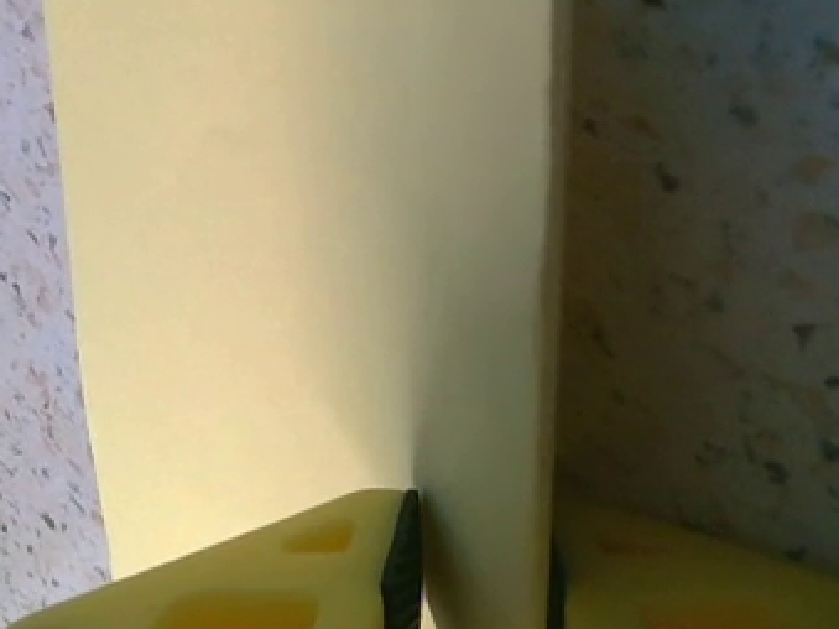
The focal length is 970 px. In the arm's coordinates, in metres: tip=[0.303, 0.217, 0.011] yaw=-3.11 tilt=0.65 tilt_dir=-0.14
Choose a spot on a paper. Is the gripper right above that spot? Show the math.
Paper: pixel (308, 23)
Going straight down, the gripper lands at: (471, 536)
Gap right in the image ≈ -0.018 m
Gap up in the image ≈ 0.048 m
Image right, in the arm's axes = (cos(yaw), sin(yaw)) = (cos(-3.11), sin(-3.11)) = (-1.000, -0.032)
Image up, in the arm's axes = (-sin(yaw), cos(yaw)) = (0.032, -1.000)
Move = gap right × image right + gap up × image up = -0.018 × (-1.000, -0.032) + 0.048 × (0.032, -1.000) = (0.020, -0.047) m
Target = tip + move = (0.303, 0.217) + (0.020, -0.047) = (0.323, 0.170) m
Distance to move = √(0.020² + (-0.047)²) = 0.051 m
Lined up (within 0.02 m)? 0.051 ≥ 0.02, so no
